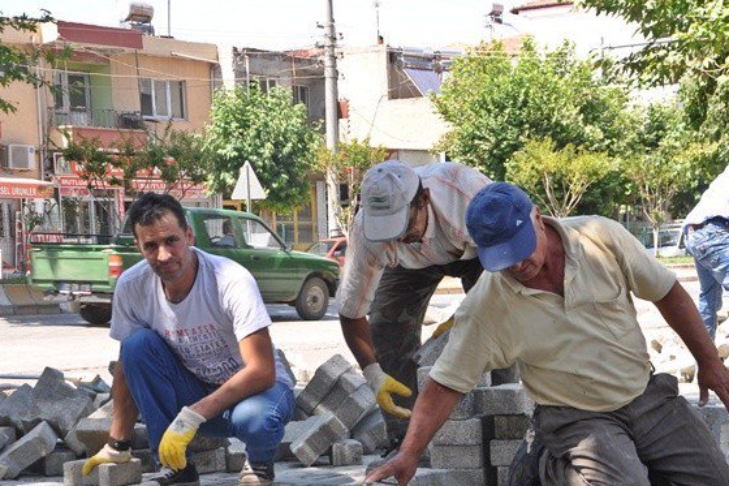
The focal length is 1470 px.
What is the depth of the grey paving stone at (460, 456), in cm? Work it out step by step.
Edge pixels: (429, 457), (485, 456)
True span ≈ 24.7 cm
Span in the image = √((485 - 429)² + (457 - 456)²) = 56 px
Distance from the camera = focal length · true span / span in the image = 1470 · 24.7 / 56 = 648.4 cm
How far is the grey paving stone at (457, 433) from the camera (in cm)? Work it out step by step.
Edge pixels: (432, 440), (483, 439)
True span ≈ 22.4 cm
Span in the image = √((483 - 432)² + (440 - 439)²) = 51 px
Distance from the camera = focal length · true span / span in the image = 1470 · 22.4 / 51 = 645.6 cm
